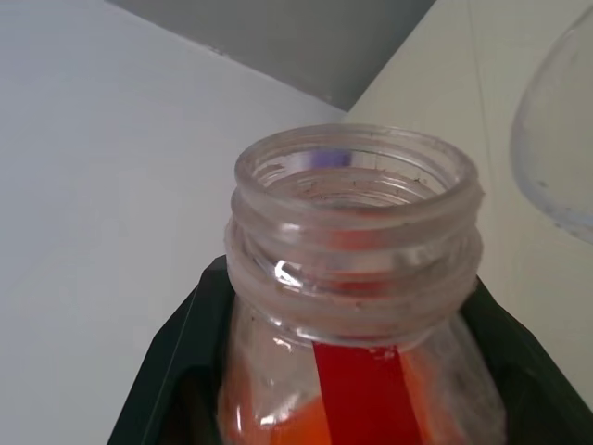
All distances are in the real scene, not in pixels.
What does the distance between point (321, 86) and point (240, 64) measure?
194 millimetres

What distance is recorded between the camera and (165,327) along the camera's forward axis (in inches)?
2.67

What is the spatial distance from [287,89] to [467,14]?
1.545 feet

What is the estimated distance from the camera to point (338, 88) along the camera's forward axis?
857 mm

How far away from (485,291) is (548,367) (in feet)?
0.057

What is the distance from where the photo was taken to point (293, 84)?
2.843ft

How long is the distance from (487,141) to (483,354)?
1.072ft

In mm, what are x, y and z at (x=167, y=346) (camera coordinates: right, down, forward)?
(-22, 21, 64)

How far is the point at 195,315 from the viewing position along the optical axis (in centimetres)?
6.7

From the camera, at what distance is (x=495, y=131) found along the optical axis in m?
0.337

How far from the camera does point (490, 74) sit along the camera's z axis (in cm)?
37.8

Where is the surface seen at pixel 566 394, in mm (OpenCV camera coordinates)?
(47, 29, 62)

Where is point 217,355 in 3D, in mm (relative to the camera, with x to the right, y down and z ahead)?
(-13, 22, 63)

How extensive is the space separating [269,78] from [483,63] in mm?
558

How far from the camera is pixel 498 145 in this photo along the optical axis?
324mm

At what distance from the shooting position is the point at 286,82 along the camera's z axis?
0.862 metres

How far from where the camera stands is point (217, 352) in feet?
0.205
